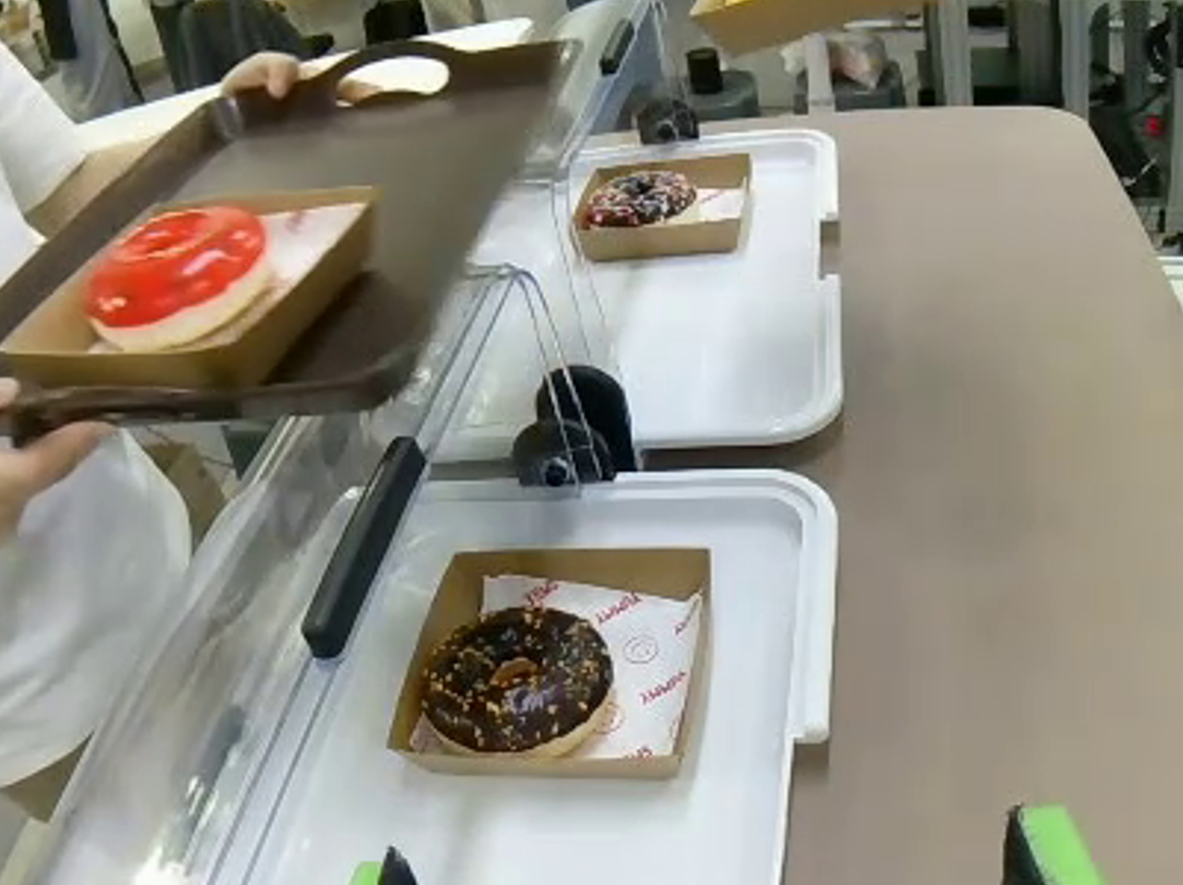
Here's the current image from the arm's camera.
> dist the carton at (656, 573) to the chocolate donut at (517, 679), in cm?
about 9.7 centimeters
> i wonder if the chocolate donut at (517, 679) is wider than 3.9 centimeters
yes
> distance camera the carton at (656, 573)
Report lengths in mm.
about 557 millimeters
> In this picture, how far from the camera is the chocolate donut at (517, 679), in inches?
about 20.1 inches
